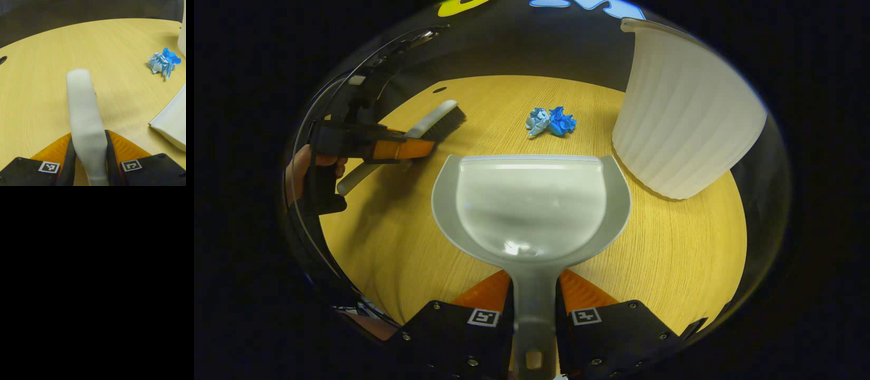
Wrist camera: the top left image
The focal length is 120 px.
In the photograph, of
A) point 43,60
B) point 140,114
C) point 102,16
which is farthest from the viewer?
point 102,16

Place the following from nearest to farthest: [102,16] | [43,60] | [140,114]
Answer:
1. [140,114]
2. [43,60]
3. [102,16]

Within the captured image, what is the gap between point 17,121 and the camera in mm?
186

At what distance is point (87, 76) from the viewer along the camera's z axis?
0.155 m

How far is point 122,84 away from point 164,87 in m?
0.092

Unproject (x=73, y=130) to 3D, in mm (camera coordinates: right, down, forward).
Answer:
(-21, 47, 116)

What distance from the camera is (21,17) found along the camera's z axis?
0.911 feet

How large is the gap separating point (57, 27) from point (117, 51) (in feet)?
0.984

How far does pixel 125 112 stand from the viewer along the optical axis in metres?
0.185

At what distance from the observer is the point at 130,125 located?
17.2cm

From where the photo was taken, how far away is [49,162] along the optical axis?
0.244 feet

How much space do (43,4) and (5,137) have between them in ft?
1.595

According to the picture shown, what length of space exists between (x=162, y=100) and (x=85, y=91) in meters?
0.152

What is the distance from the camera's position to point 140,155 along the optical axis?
8.1cm

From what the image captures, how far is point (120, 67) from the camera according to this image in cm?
24.0

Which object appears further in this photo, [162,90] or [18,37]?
[18,37]

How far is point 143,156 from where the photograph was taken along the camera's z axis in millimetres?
79

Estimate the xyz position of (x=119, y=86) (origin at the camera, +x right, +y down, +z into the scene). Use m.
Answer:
(0.050, -0.014, 0.215)

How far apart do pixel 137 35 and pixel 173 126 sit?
13.08 inches

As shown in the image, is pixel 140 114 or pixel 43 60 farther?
pixel 43 60

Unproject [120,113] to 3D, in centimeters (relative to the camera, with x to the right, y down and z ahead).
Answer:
(4.6, 3.9, 18.6)

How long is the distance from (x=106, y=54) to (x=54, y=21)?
0.296 meters

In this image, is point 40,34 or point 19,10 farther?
point 40,34
